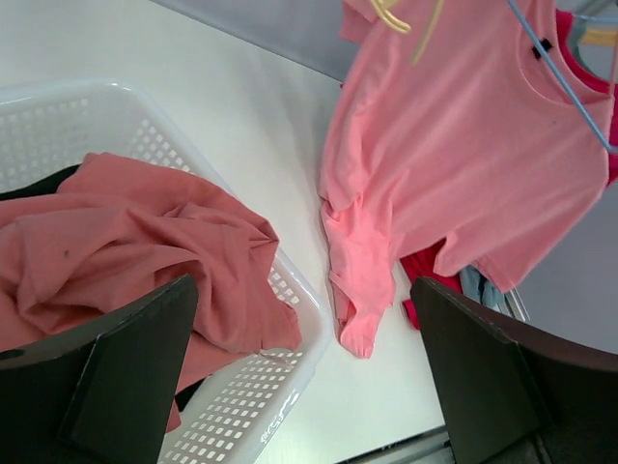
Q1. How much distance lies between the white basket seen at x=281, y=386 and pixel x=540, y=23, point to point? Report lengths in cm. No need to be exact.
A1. 49

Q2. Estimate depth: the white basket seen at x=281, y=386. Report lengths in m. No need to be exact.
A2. 0.33

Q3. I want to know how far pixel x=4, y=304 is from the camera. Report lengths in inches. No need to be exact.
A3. 8

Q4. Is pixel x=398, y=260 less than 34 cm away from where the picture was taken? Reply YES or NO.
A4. NO

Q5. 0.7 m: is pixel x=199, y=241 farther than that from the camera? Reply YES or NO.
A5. NO

